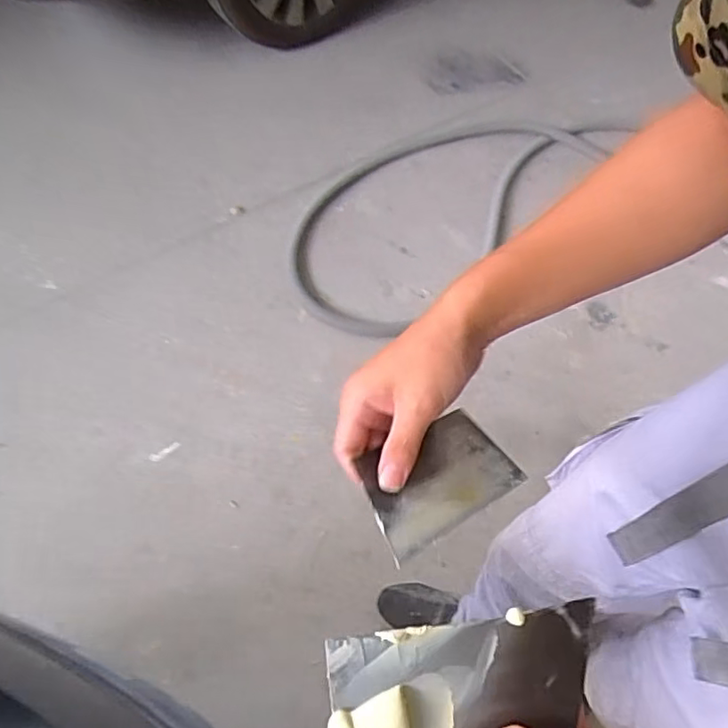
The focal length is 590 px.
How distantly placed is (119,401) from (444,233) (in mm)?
914

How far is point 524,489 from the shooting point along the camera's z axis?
1.219 meters

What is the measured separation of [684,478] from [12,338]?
145.3 centimetres

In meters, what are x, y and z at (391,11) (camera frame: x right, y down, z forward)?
(0.096, -1.252, 2.081)

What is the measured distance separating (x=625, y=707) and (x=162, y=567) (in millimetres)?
844

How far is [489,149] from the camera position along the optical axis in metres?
1.731

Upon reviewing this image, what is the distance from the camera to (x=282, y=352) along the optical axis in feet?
4.554

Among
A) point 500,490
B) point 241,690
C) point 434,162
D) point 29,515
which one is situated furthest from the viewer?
point 434,162

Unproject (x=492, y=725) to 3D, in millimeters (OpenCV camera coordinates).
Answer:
(57, 160, 259)

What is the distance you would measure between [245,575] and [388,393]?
888mm

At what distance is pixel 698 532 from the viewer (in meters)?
0.473

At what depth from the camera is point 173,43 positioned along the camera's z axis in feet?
6.425

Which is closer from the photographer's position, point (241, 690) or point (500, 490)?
point (500, 490)

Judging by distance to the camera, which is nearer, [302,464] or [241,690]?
[241,690]

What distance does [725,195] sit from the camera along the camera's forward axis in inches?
14.76

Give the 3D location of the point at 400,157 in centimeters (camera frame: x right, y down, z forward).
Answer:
(10.5, -59.9, 170.6)

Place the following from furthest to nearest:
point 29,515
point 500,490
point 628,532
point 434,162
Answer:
point 434,162
point 29,515
point 628,532
point 500,490

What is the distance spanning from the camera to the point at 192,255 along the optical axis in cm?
155.1

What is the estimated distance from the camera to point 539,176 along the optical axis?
5.438 feet

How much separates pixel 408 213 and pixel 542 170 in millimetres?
418

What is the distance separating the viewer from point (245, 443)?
128.5cm

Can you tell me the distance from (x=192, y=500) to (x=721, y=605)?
100.3 cm

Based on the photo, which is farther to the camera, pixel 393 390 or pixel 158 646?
pixel 158 646
